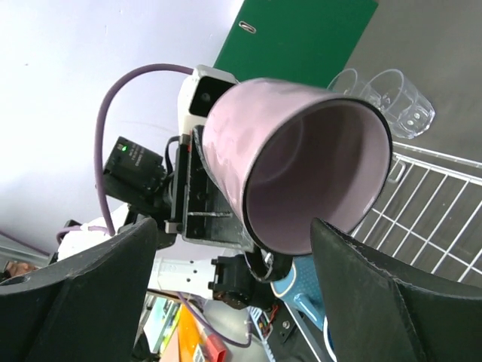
Question: Looking at the pink mug at (297, 154), how wide is it in centimetres?
Answer: 10.6 cm

Question: How far back from the lens is the teal-blue mug at (298, 289) in centimetres?
Answer: 36.5 cm

Question: From the pink mug at (297, 154), how far is the teal-blue mug at (298, 289) in centimetres?
Answer: 22.7 cm

